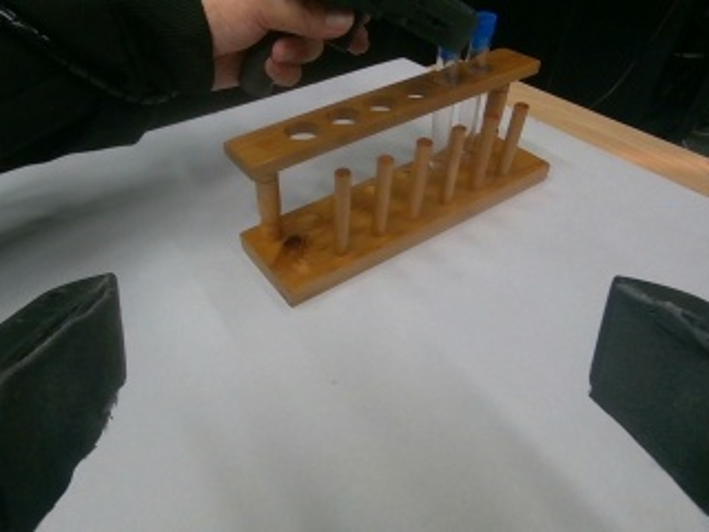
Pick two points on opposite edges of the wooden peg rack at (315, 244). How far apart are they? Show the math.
Real span ~ 19.4 cm
Edge pixels: (259, 223), (519, 133)
Span in pixels = sqrt((519 - 259)**2 + (223 - 133)**2) = 275 px
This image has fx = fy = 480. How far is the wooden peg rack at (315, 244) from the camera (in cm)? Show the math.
Distance from the camera = focal length * real span / span in pixels = 480 * 19.4 / 275 = 33.9 cm
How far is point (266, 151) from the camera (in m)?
0.27
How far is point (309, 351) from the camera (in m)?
0.27
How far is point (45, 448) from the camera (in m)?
0.07
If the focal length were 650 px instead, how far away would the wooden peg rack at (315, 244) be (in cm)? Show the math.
Distance from the camera = focal length * real span / span in pixels = 650 * 19.4 / 275 = 45.9 cm
